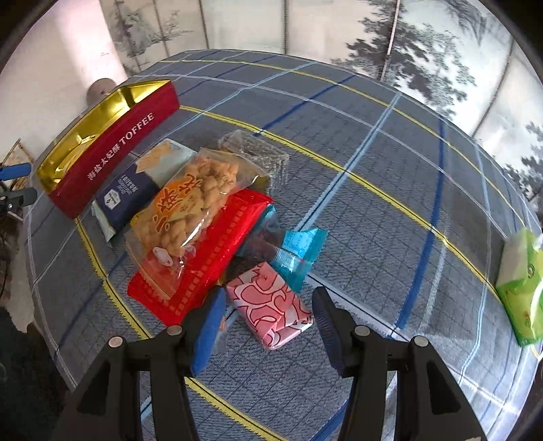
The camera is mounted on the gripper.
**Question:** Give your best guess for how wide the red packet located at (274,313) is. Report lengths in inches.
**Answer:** Approx. 1.2 in

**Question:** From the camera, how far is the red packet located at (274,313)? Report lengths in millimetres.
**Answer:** Approx. 109 mm

